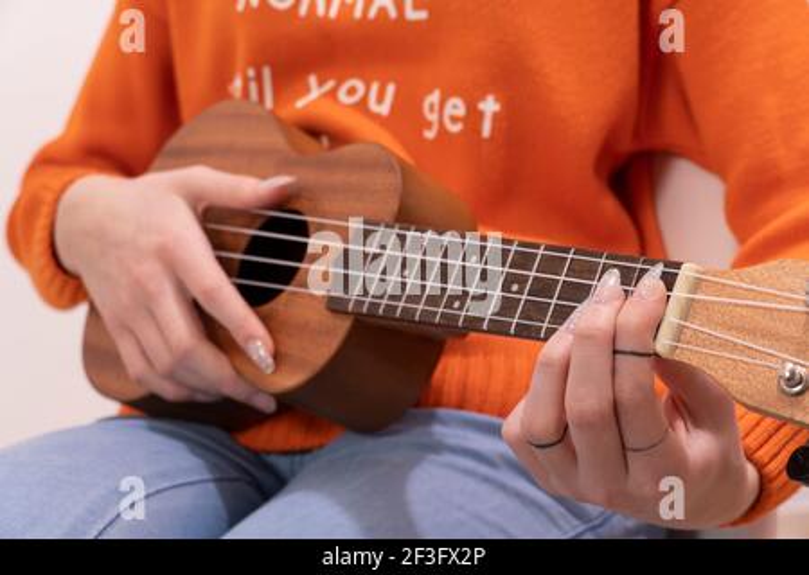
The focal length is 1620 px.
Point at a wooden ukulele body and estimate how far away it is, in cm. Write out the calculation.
Pixel: (301, 320)
Endpoints: (301, 406), (304, 137)
Apparent size = sqrt((304 - 301)^2 + (406 - 137)^2) = 269 px
True size: about 14.4 cm
Distance from the camera = focal length * true size / apparent size = 1620 * 14.4 / 269 = 86.7 cm
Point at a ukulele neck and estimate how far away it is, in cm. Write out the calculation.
Pixel: (473, 281)
Endpoints: (333, 277), (671, 284)
Apparent size = sqrt((671 - 333)^2 + (284 - 277)^2) = 338 px
True size: about 16.5 cm
Distance from the camera = focal length * true size / apparent size = 1620 * 16.5 / 338 = 79.1 cm
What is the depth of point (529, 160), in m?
0.910
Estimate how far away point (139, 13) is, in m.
1.010
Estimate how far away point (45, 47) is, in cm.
124.6
